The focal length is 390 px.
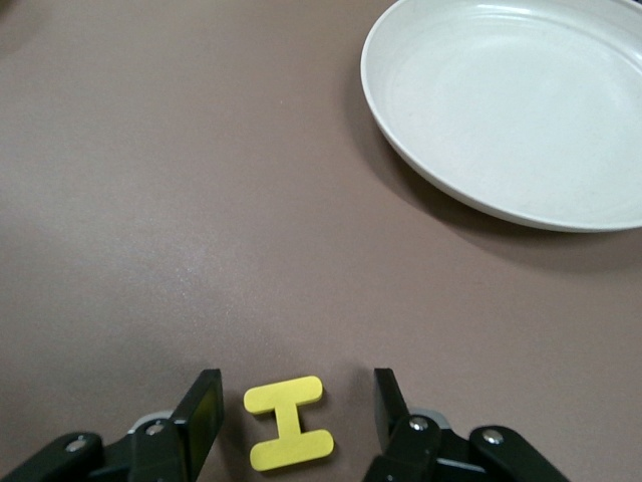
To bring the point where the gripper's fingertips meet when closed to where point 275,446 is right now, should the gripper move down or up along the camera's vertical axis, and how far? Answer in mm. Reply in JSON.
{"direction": "down", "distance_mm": 19}

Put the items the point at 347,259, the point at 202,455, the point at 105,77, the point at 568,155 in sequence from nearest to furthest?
1. the point at 202,455
2. the point at 347,259
3. the point at 568,155
4. the point at 105,77

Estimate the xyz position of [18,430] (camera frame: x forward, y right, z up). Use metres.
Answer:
(0.159, -0.126, -0.077)

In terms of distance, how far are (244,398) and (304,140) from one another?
0.146 meters

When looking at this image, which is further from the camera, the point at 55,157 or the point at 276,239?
the point at 55,157

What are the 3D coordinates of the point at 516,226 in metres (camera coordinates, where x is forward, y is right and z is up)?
(0.202, 0.101, 0.008)

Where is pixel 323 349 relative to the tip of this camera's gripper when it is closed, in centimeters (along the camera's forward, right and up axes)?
(0.9, 1.1, 1.2)

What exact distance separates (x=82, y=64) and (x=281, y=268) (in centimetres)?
21.5

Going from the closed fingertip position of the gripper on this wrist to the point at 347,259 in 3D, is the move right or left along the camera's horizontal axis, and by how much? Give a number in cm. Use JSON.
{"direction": "right", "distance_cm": 2.3}

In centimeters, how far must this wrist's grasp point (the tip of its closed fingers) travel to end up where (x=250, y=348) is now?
2.7

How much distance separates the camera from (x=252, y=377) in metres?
0.168

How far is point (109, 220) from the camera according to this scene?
0.207m

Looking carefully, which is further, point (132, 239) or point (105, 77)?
point (105, 77)

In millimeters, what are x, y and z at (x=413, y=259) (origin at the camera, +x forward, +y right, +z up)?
(194, 45, -8)

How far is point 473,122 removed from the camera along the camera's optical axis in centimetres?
23.2

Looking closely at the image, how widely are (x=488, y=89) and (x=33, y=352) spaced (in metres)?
0.287

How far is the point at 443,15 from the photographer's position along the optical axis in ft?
0.878

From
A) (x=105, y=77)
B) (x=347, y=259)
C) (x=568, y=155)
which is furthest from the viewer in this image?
(x=105, y=77)

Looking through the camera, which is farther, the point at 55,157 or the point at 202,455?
the point at 55,157

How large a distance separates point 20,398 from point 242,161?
6.02 inches

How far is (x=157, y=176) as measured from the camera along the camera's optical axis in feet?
0.724

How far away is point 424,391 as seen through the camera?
0.164m

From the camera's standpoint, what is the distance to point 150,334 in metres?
0.177

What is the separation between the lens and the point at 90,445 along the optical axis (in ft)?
0.338

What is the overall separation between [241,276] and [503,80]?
0.206 meters

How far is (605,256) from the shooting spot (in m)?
0.193

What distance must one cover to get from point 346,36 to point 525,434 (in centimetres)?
26.6
